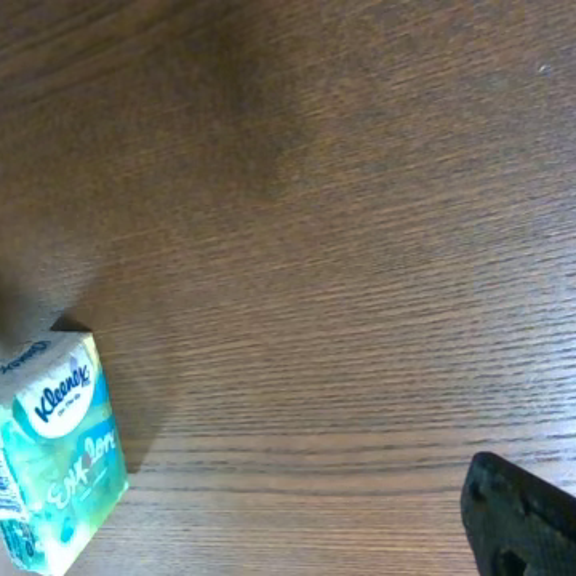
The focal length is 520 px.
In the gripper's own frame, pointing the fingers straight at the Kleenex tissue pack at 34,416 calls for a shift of 6.0cm to the left and 4.0cm down.
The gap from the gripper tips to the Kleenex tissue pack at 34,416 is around 9.8cm.
